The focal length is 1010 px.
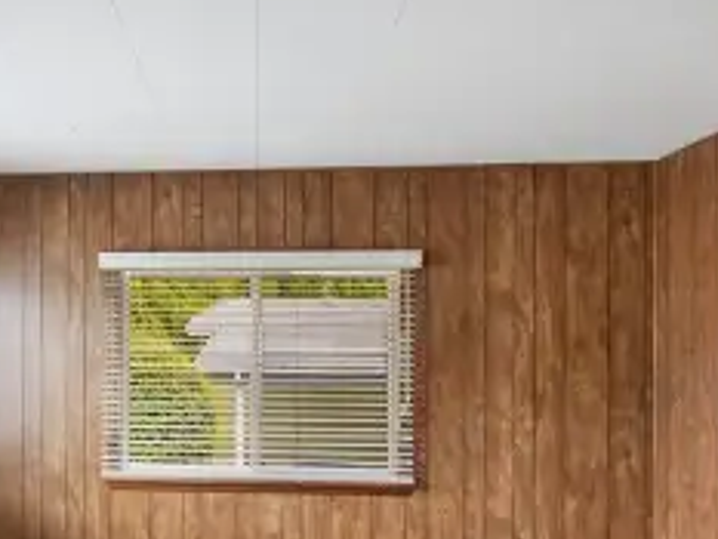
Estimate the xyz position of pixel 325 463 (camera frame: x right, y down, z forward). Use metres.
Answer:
(-0.18, 0.99, 5.18)

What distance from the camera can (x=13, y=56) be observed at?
2.98 m

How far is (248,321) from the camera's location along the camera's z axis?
5.17 meters

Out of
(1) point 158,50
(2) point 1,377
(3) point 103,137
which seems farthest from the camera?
(2) point 1,377

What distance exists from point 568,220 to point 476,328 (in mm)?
676

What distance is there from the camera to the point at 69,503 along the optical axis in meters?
4.99

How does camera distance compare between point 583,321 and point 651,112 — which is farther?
point 583,321

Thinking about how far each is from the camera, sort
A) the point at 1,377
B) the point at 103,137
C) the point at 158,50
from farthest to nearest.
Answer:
the point at 1,377 > the point at 103,137 > the point at 158,50

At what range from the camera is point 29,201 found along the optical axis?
506cm

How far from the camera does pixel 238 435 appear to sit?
16.9 feet

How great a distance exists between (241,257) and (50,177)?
3.57 ft

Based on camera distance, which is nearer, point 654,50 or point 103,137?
point 654,50

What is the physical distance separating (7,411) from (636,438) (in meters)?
3.11

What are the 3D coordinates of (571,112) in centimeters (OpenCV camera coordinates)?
(76, -59, 418)

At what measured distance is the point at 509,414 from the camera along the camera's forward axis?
5226mm

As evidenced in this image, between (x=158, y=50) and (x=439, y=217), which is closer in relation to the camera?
(x=158, y=50)

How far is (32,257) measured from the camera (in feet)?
16.5

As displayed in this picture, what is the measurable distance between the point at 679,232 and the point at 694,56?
172 centimetres

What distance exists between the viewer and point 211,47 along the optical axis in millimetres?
3024

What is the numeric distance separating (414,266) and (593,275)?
0.85 meters

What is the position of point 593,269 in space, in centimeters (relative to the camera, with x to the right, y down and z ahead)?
(108, 1, 530)

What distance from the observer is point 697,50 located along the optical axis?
337 centimetres

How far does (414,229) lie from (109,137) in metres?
1.68
